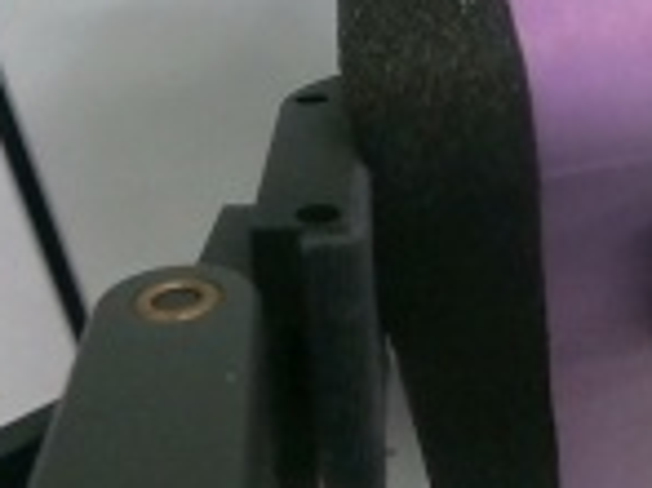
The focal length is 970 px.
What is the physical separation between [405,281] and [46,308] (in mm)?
158

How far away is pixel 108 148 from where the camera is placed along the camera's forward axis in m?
0.14

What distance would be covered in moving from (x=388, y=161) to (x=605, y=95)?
0.02 m

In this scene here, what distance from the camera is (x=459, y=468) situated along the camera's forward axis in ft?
0.39

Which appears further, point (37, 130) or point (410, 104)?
point (37, 130)

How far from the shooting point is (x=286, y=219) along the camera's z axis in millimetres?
86

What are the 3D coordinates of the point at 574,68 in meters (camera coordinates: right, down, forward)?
(0.024, -0.017, 0.091)

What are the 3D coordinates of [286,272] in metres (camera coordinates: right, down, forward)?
(-0.003, 0.003, 0.087)

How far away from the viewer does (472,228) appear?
9.8cm

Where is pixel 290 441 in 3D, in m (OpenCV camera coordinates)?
(-0.003, 0.019, 0.092)

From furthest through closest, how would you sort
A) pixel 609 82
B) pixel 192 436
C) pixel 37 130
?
1. pixel 37 130
2. pixel 609 82
3. pixel 192 436

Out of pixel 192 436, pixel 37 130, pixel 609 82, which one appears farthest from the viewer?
pixel 37 130

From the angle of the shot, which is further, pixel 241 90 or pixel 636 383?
pixel 241 90

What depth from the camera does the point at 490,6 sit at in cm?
9.7

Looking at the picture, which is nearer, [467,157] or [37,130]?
[467,157]

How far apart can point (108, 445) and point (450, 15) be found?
0.181ft

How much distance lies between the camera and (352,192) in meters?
0.09

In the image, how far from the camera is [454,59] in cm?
9.3

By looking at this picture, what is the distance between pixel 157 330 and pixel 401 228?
0.03 metres

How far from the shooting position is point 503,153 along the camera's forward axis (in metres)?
0.09

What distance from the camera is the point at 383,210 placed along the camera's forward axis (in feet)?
0.32
